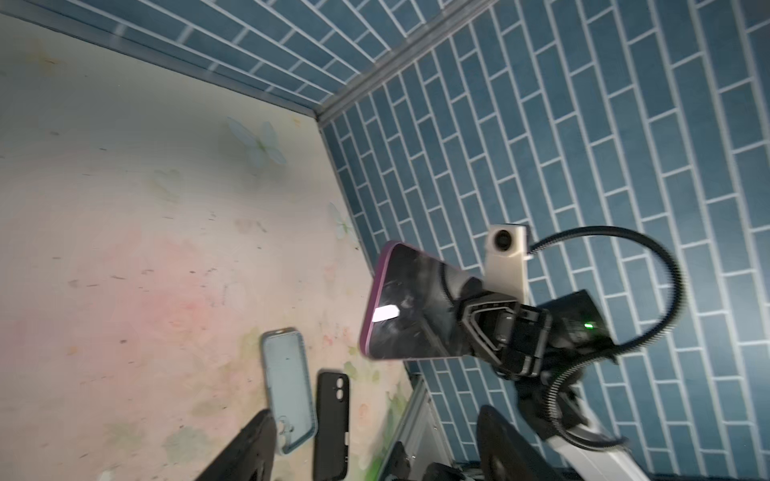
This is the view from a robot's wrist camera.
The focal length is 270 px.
In image terms, to be aligned with the gripper, the matte black phone case near x=330, y=455 must travel to the right.
The light blue case near x=284, y=361 reaches the matte black phone case near x=330, y=455 after moving, by the camera's directions, 3 in to the right, 6 in down and 1 in forward.
